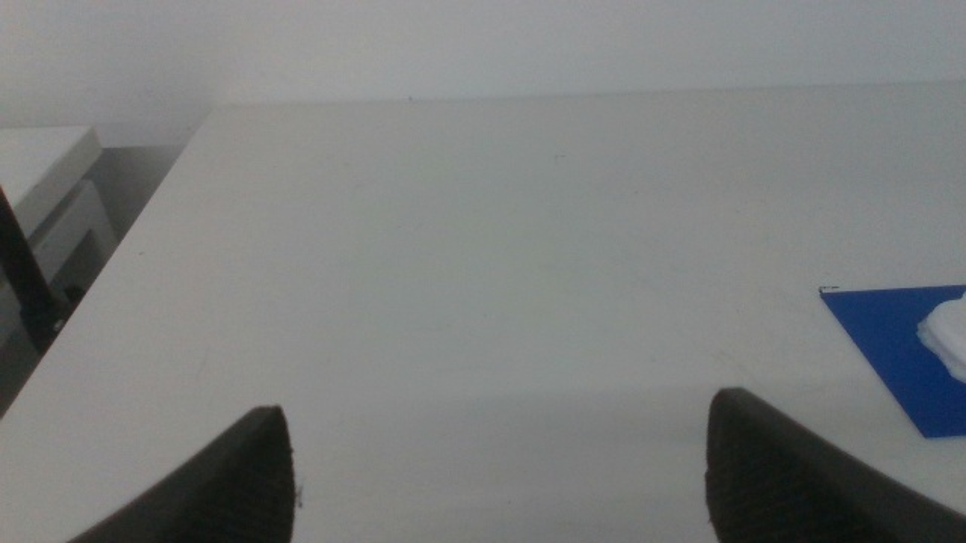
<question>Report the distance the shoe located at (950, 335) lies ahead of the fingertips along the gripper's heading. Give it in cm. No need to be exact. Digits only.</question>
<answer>18</answer>
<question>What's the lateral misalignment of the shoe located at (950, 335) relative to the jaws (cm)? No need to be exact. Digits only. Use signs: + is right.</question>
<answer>+21</answer>
